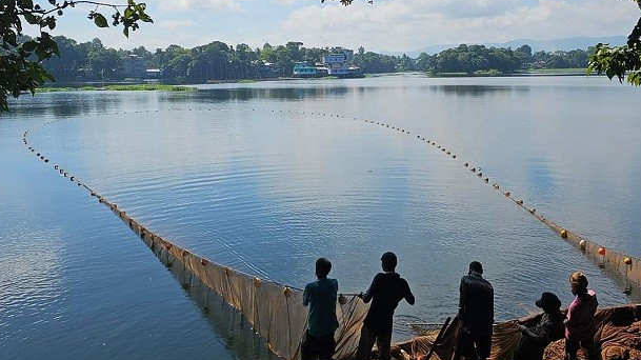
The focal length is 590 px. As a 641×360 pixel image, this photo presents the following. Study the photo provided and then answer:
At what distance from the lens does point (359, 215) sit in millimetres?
26496

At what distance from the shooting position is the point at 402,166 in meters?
37.9

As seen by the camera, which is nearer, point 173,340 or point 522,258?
point 173,340

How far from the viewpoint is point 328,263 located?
872cm

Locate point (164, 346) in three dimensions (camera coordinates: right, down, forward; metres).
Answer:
(-4.00, 4.28, 15.13)

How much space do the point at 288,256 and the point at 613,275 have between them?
11.0 m

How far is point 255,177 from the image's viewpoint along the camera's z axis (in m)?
35.7

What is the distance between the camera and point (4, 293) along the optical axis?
1842 cm

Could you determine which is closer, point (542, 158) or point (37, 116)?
point (542, 158)

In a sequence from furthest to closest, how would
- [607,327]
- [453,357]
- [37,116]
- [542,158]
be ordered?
[37,116], [542,158], [607,327], [453,357]

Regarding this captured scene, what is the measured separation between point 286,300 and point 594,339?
5.80 metres

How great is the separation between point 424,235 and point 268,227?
21.4ft

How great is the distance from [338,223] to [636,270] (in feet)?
37.9

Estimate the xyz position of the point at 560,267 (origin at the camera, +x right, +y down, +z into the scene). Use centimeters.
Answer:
(817, 299, 2009)

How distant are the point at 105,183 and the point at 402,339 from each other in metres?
25.3

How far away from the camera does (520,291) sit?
18.2 metres

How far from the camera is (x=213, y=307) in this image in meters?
16.9

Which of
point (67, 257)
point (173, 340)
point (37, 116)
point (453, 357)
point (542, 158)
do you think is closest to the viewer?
point (453, 357)

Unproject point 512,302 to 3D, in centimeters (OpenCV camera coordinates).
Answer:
(563, 361, 1735)

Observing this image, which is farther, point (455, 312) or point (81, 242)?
point (81, 242)

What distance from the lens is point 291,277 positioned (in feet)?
64.9

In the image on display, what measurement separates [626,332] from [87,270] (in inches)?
664

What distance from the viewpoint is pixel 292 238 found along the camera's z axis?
23475 mm
